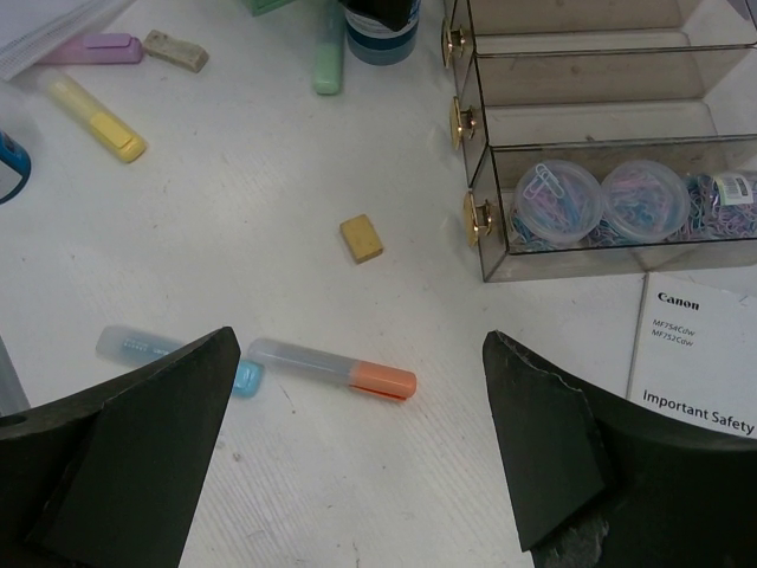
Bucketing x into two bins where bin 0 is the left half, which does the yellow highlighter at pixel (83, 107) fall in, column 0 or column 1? column 0
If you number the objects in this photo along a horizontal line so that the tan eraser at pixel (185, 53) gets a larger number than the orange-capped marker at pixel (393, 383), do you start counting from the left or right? right
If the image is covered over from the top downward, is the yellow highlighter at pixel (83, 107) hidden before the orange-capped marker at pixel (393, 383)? yes
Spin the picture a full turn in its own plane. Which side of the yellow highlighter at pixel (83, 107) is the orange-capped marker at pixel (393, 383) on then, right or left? right
